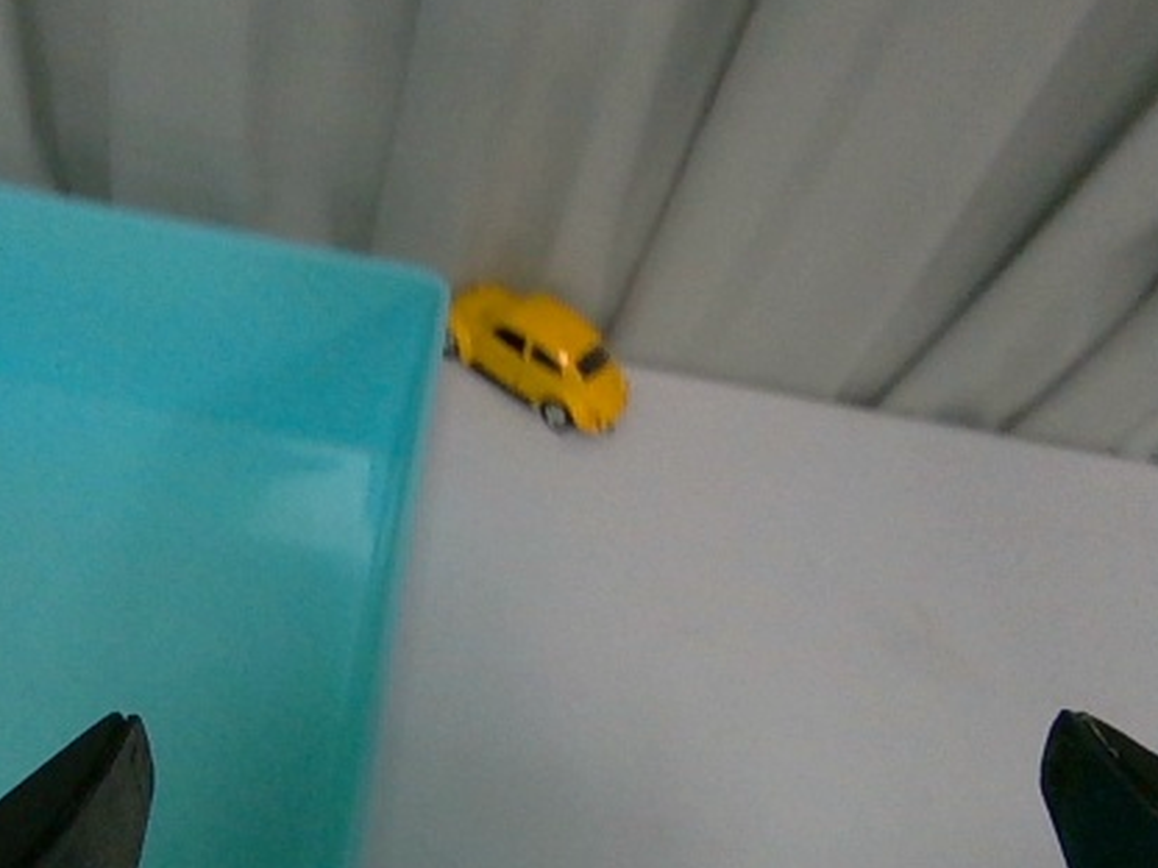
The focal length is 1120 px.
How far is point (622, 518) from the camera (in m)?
0.506
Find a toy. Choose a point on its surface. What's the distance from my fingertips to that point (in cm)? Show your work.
Where the fingertips would meet: pixel (577, 723), depth ≈ 10.2 cm
Toy: pixel (533, 346), depth ≈ 52.1 cm
Ahead = object depth − fingertip depth = 52.1 − 10.2 = 41.9 cm
Right of the fingertips ≈ 1.6 cm
Down from the fingertips ≈ -8.8 cm
Distance = √(ahead² + right² + down²) = √(41.9² + 1.6² + (-8.8)²) = 42.8 cm
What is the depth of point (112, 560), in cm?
43.8
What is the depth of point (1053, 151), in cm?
46.4
